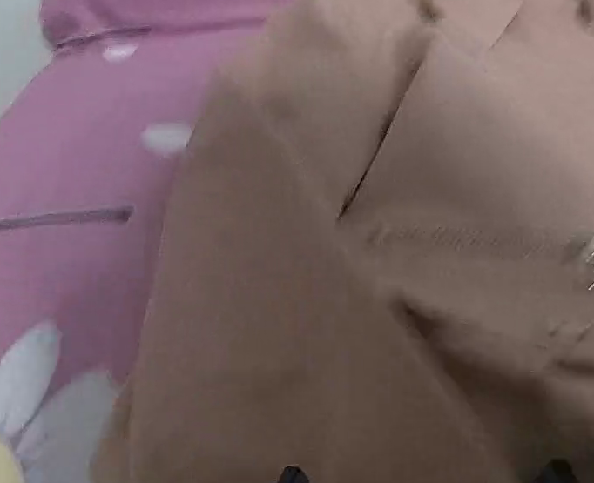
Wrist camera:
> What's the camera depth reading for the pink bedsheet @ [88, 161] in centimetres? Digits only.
31.1
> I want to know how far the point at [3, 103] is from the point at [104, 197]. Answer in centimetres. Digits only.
41.8
